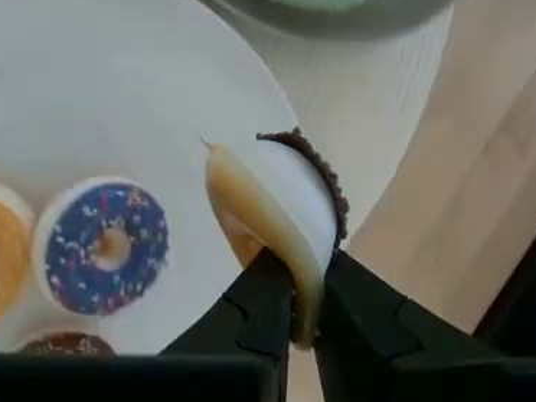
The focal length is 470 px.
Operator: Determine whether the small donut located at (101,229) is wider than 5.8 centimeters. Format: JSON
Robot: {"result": false}
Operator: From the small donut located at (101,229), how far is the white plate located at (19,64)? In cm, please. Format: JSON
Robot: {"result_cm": 6.1}
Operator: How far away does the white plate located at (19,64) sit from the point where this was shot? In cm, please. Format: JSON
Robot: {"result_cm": 15.3}
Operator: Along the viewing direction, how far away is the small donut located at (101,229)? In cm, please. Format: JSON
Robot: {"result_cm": 15.4}
